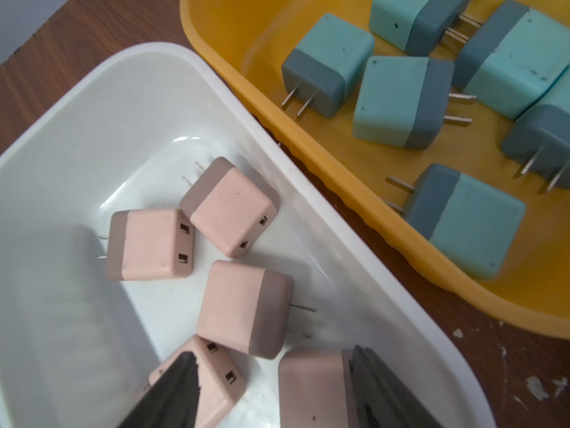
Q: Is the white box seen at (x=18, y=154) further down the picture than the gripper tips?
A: No.
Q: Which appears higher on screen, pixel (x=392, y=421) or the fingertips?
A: In the camera image, the fingertips appear higher than pixel (x=392, y=421).
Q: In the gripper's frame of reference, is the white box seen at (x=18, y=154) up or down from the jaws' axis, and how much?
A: Move the gripper 5.4 cm up.
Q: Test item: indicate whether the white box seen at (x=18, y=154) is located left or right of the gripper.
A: Going by the photo, left.
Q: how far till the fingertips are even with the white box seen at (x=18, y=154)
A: The white box seen at (x=18, y=154): 7.9 cm.
